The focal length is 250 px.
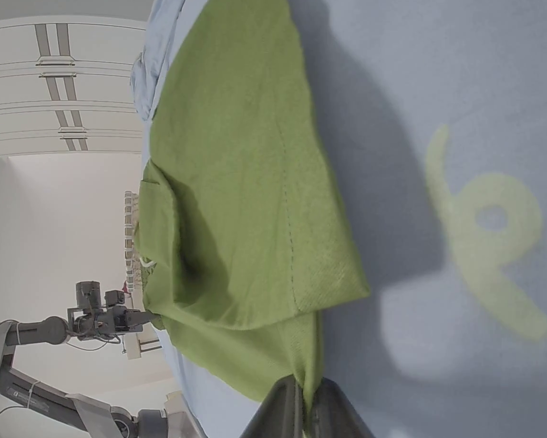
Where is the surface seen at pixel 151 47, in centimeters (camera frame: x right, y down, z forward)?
(-40.9, -57.3, 70.9)

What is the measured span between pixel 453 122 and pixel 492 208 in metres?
0.021

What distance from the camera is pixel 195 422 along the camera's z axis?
38.2 centimetres

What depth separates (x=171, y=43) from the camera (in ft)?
1.739

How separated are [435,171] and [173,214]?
210mm

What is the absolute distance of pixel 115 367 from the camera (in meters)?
2.542

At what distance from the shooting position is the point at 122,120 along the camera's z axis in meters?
1.765

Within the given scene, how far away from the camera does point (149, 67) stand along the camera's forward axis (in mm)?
751

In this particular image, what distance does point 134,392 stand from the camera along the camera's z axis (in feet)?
8.455

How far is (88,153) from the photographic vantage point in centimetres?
219.7

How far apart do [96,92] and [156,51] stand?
3.655ft

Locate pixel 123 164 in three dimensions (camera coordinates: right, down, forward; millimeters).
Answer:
(-1585, -605, 2439)

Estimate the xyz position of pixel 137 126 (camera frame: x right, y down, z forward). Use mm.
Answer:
(-1125, -775, 1893)

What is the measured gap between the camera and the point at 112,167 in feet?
7.809

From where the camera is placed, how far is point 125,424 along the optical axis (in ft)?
1.201

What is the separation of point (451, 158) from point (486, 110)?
1.4cm
